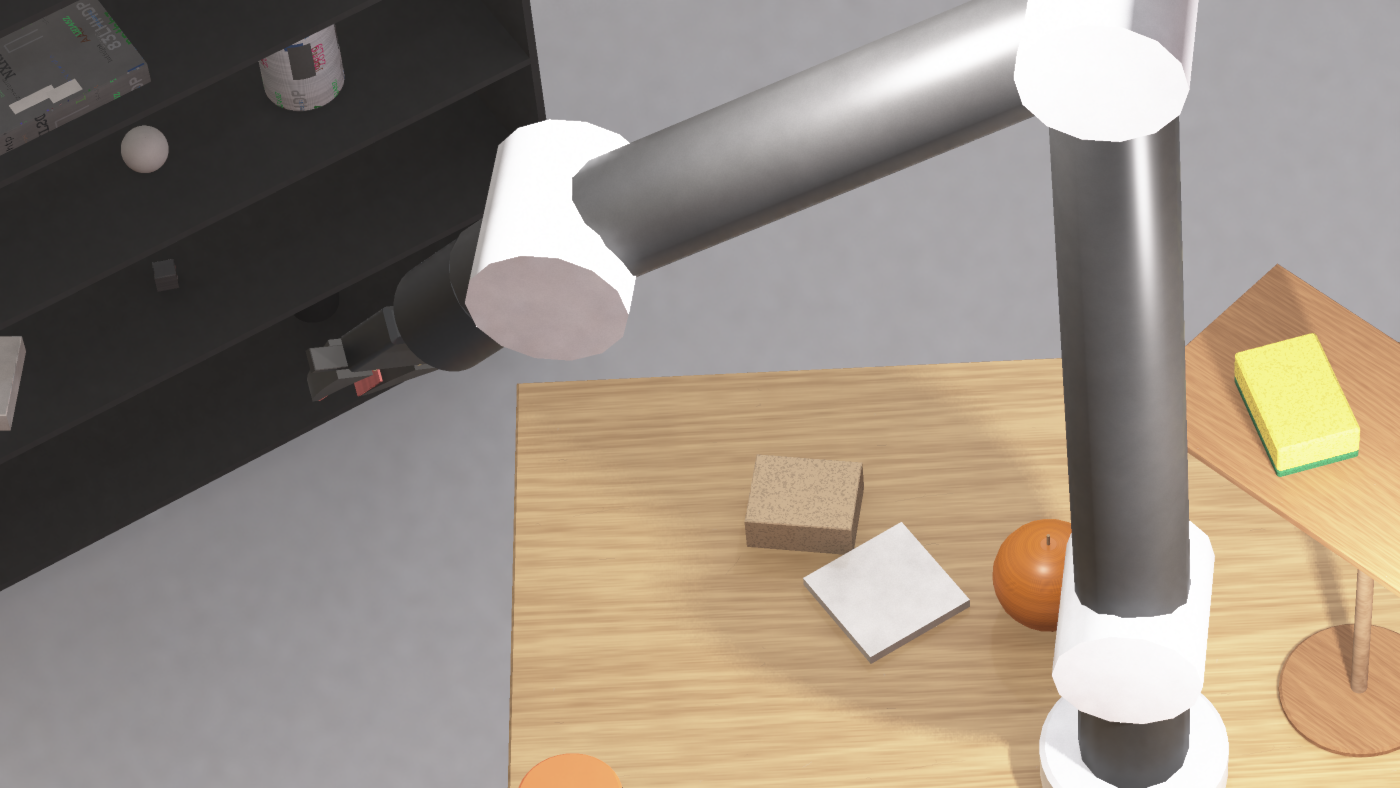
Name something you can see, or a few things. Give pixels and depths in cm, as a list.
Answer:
- tile [886, 592]: 357.7 cm
- box [804, 504]: 360.2 cm

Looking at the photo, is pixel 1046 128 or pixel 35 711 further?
pixel 1046 128

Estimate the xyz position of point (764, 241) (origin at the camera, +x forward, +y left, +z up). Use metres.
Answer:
(4.841, -0.063, 0.149)

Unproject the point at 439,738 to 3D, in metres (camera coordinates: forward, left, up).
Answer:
(4.501, 0.236, -0.312)

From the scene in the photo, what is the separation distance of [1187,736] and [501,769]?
3.853ft

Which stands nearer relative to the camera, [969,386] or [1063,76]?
[1063,76]

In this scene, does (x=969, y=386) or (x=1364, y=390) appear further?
(x=969, y=386)

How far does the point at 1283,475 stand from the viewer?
327.1cm

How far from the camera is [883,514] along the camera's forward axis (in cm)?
363.1

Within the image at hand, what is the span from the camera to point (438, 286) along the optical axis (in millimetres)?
3076

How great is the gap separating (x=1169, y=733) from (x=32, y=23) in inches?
56.36

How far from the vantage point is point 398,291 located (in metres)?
3.122

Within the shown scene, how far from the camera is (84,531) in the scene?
466.6cm

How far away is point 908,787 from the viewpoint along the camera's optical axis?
11.421 ft

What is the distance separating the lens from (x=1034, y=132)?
193.10 inches

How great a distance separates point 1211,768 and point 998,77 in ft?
2.431

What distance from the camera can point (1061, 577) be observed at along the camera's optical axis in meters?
3.502

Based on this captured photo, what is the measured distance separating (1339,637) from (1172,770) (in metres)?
0.185
